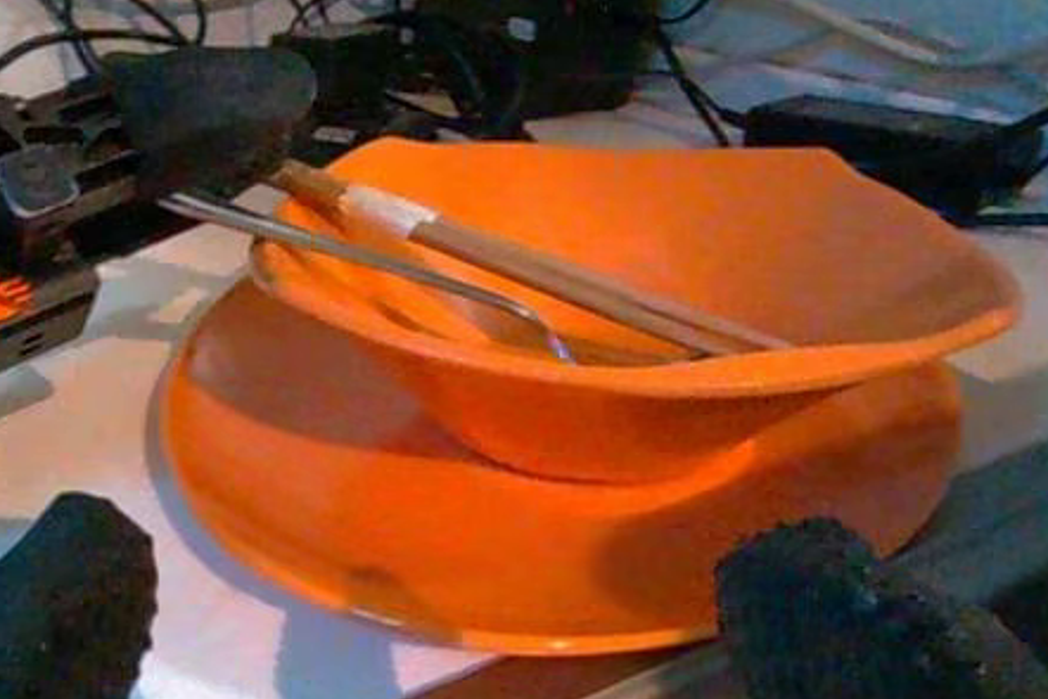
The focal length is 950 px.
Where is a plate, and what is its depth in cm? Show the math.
Location: (304, 456)
Edge pixels: (163, 442), (916, 530)
Apparent size = sqrt((916 - 163)^2 + (530 - 442)^2) = 758 px
Physical size ≈ 18.6 cm
Depth = focal length * physical size / apparent size = 950 * 18.6 / 758 = 23.3 cm
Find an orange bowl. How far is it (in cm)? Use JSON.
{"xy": [783, 242], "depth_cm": 28.9}
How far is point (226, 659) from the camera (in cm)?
20.8
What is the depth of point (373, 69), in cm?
49.9
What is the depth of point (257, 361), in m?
0.296
